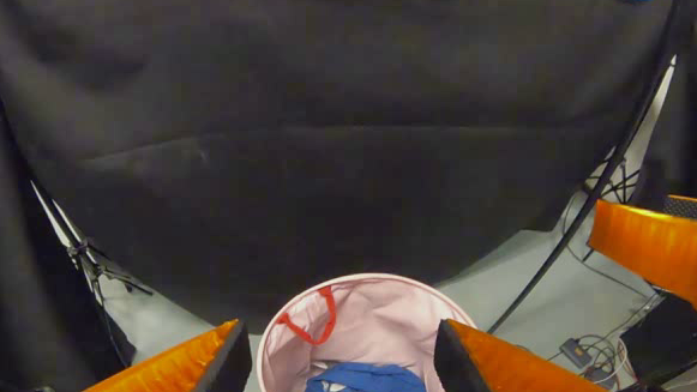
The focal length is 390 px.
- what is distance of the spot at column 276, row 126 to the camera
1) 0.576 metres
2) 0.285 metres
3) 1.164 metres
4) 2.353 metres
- 1
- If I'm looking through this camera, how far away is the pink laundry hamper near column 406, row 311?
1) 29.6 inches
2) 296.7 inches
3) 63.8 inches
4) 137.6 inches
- 1
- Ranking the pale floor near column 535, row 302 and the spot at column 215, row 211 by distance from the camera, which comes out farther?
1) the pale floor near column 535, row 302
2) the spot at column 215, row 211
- 1
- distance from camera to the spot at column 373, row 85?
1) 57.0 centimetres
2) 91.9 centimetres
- 1
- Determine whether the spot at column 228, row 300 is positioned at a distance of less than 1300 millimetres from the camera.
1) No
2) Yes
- 2
